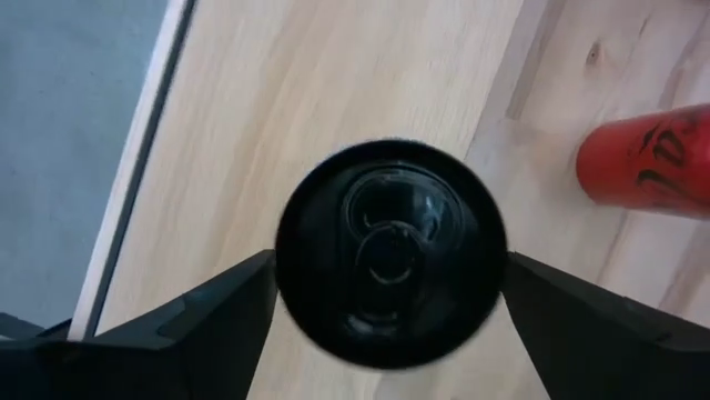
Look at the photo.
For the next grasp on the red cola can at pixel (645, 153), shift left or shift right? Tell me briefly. My answer: right.
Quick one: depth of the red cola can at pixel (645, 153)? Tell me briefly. 20.7 centimetres.
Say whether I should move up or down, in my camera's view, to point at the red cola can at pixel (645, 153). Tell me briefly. Up from the camera's view.
